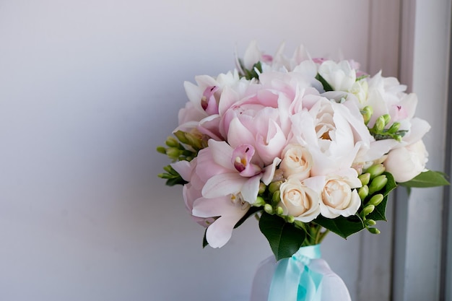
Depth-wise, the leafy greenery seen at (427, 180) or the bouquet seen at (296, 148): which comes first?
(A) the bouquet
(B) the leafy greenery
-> (A)
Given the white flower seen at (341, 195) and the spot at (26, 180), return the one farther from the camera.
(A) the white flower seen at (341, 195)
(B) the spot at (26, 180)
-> (B)
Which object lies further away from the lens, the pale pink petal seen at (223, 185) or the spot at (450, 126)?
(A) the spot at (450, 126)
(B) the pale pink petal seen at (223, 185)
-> (A)
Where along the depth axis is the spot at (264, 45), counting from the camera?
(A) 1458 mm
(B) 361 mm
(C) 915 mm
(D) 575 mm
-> (C)
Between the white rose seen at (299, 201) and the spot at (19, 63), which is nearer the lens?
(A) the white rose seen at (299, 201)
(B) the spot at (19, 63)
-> (A)
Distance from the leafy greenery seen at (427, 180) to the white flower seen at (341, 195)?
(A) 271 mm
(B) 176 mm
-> (B)
